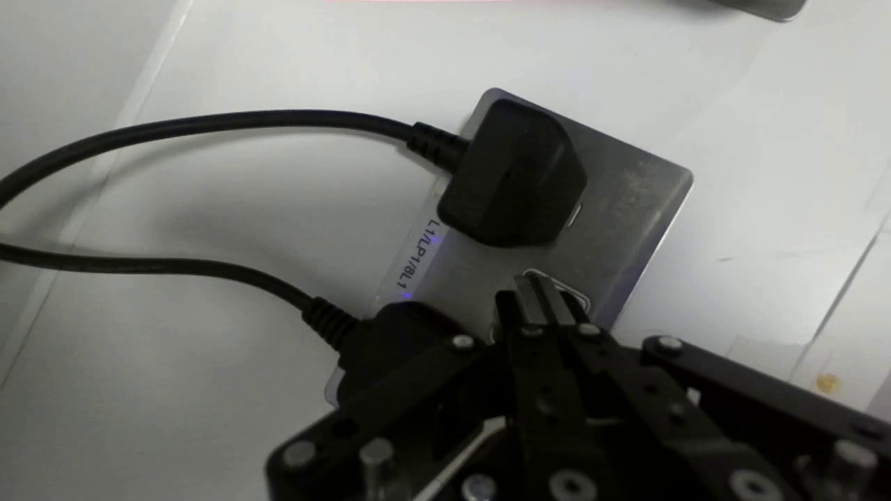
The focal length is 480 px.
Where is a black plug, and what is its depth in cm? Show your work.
Pixel: (518, 183)
Edge pixels: (439, 202), (571, 144)
Size in the image = sqrt((571 - 439)^2 + (202 - 144)^2) = 144 px
Actual size ≈ 4.9 cm
Distance from the camera = focal length * actual size / size in the image = 480 * 4.9 / 144 = 16.3 cm
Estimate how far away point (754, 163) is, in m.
0.17
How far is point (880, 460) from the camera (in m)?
0.09
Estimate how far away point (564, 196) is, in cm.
16.2
